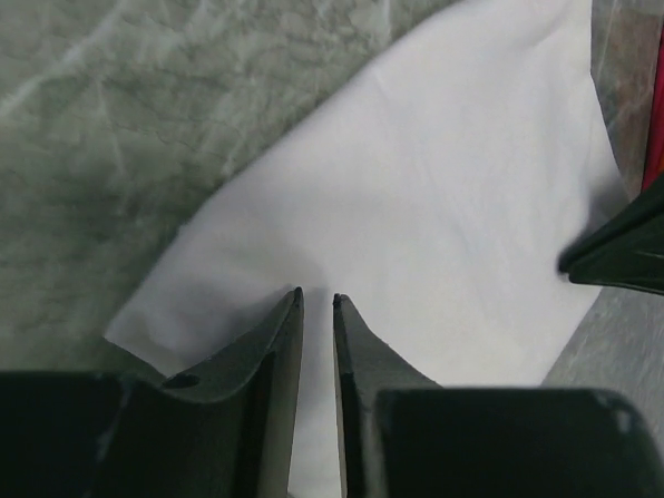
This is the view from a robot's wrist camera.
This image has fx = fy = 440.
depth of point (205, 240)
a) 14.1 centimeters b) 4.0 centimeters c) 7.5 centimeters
a)
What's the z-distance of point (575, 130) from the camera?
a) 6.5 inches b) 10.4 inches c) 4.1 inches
b)
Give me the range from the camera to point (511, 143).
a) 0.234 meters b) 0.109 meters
a)
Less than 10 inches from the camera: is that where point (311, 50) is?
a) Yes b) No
a)
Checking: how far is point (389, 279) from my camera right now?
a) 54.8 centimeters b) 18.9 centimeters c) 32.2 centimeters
b)
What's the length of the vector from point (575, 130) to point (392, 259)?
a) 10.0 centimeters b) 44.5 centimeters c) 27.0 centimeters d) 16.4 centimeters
d)
